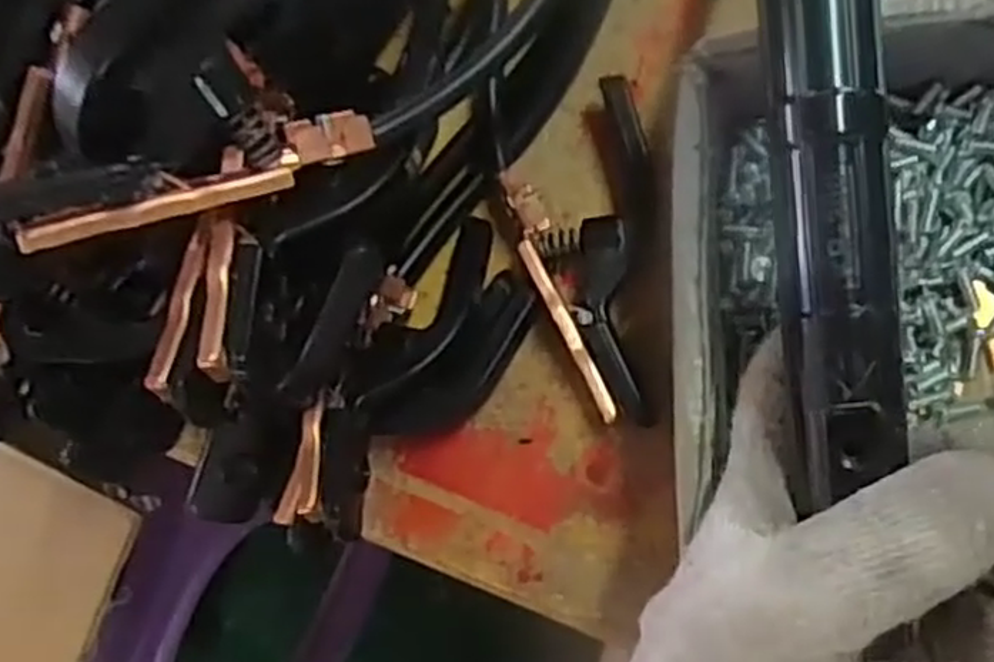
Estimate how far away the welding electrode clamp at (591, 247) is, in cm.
33.7
